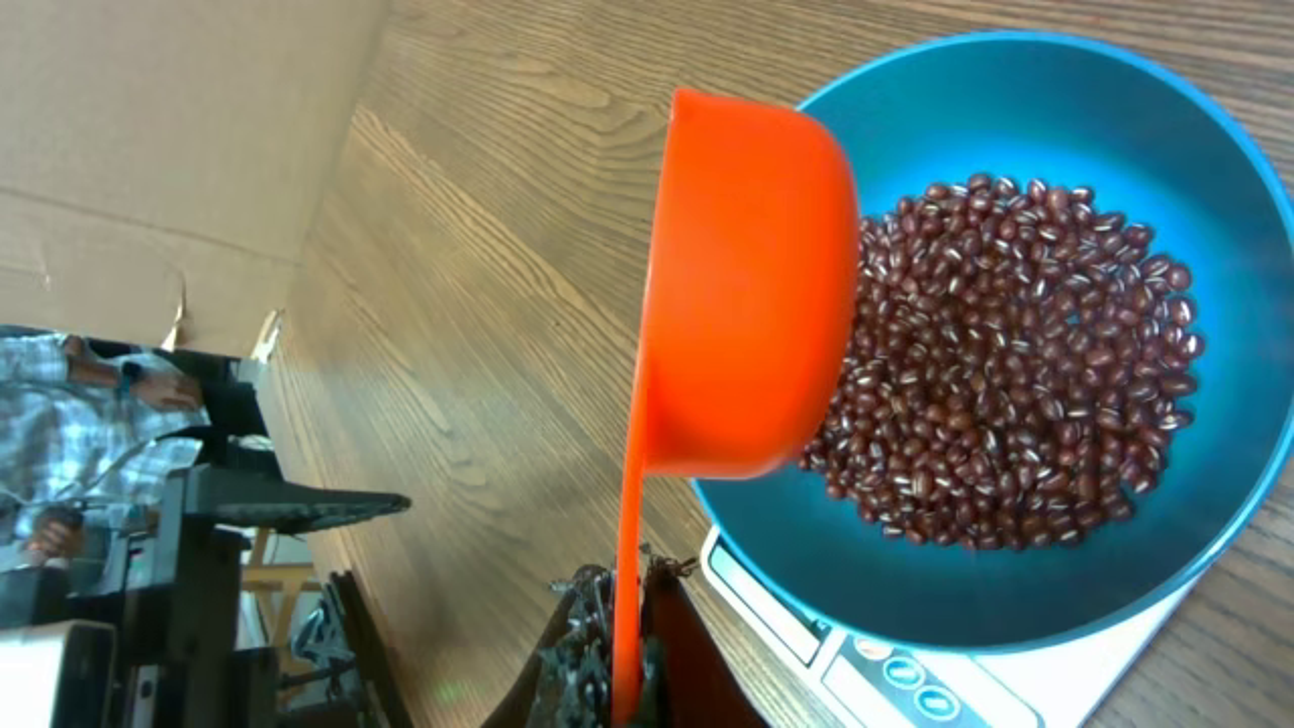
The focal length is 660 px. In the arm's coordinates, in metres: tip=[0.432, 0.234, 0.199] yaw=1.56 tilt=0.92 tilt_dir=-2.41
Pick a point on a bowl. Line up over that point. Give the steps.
Bowl: pixel (1022, 104)
Going straight down, the gripper lands at: (964, 544)
Gap right in the picture ≈ 0.036 m
Gap up in the picture ≈ 0.125 m
Picture right, in the arm's axes = (cos(yaw), sin(yaw)) = (cos(1.56), sin(1.56)) = (0.011, 1.000)
Picture up, in the arm's axes = (-sin(yaw), cos(yaw)) = (-1.000, 0.011)
Move = gap right × picture right + gap up × picture up = 0.036 × (0.011, 1.000) + 0.125 × (-1.000, 0.011) = (-0.125, 0.037) m
Goal = tip + move = (0.432, 0.234) + (-0.125, 0.037) = (0.307, 0.271) m
Length of the move = √((-0.125)² + 0.037²) = 0.130 m
Already lined up (within 0.02 m)? 0.130 ≥ 0.02, so no
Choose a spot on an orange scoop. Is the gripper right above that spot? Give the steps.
Orange scoop: pixel (753, 271)
Going straight down, the gripper lands at: (964, 544)
Gap right in the picture ≈ 0.018 m (as if seen from straight overhead; perspective puts the point's pixel left of the landing spot)
Gap up in the picture ≈ 0.047 m
Picture right, in the arm's axes = (cos(yaw), sin(yaw)) = (cos(1.56), sin(1.56)) = (0.011, 1.000)
Picture up, in the arm's axes = (-sin(yaw), cos(yaw)) = (-1.000, 0.011)
Move = gap right × picture right + gap up × picture up = 0.018 × (0.011, 1.000) + 0.047 × (-1.000, 0.011) = (-0.047, 0.019) m
Goal = tip + move = (0.432, 0.234) + (-0.047, 0.019) = (0.385, 0.253) m
Length of the move = √((-0.047)² + 0.019²) = 0.051 m
Lined up (within 0.02 m)? 0.051 ≥ 0.02, so no
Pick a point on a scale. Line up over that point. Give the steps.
Scale: pixel (886, 686)
Going straight down, the gripper lands at: (964, 544)
Gap right in the picture ≈ -0.042 m
Gap up in the picture ≈ -0.056 m
Picture right, in the arm's axes = (cos(yaw), sin(yaw)) = (cos(1.56), sin(1.56)) = (0.011, 1.000)
Picture up, in the arm's axes = (-sin(yaw), cos(yaw)) = (-1.000, 0.011)
Move = gap right × picture right + gap up × picture up = -0.042 × (0.011, 1.000) + (-0.056) × (-1.000, 0.011) = (0.056, -0.043) m
Goal = tip + move = (0.432, 0.234) + (0.056, -0.043) = (0.488, 0.191) m
Length of the move = √(0.056² + (-0.043)²) = 0.071 m
Already lined up (within 0.02 m)? 0.071 ≥ 0.02, so no
